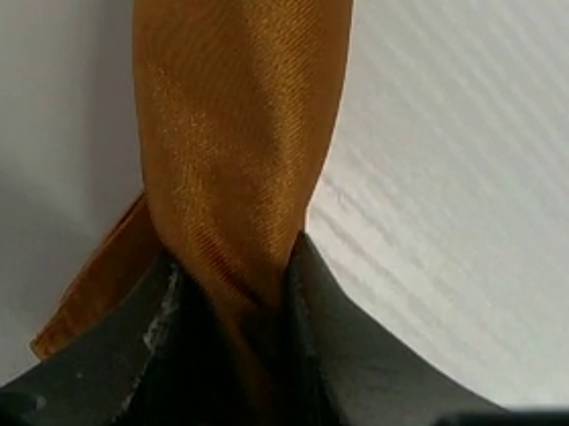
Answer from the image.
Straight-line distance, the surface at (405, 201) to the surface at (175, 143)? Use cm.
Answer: 6.2 cm
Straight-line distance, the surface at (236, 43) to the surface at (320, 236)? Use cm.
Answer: 5.4 cm
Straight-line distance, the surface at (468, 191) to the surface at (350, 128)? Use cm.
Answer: 3.1 cm
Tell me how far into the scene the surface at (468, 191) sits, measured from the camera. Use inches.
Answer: 6.8 in
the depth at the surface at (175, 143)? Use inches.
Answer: 4.9 in
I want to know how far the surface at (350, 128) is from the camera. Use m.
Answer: 0.162 m
